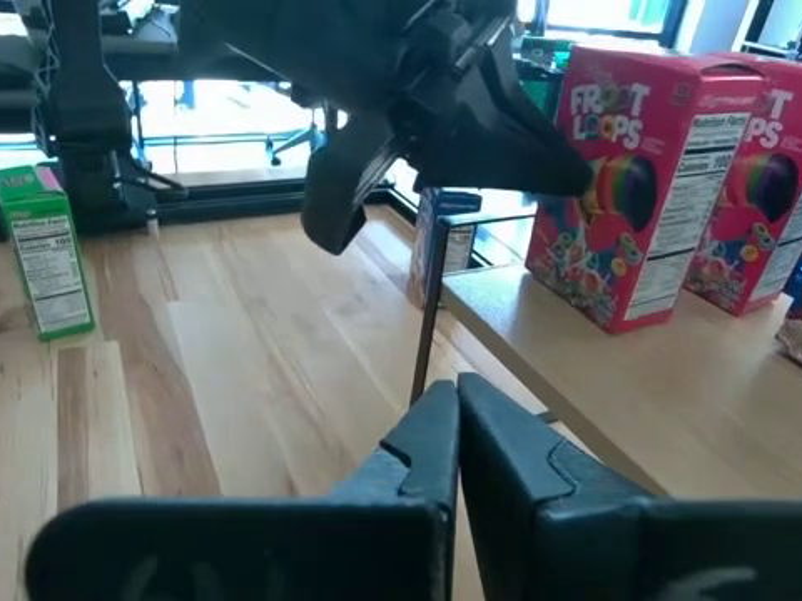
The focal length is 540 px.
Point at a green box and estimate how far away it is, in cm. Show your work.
Pixel: (32, 199)
Edge pixels: (21, 167), (73, 332)
Span in pixels = √((73 - 21)² + (332 - 167)²) = 173 px
Actual span ≈ 13.7 cm
Distance from the camera = focal length × actual span / span in pixels = 540 × 13.7 / 173 = 42.8 cm
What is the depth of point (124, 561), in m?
0.036
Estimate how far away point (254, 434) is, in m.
0.381
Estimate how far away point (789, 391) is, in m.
0.237
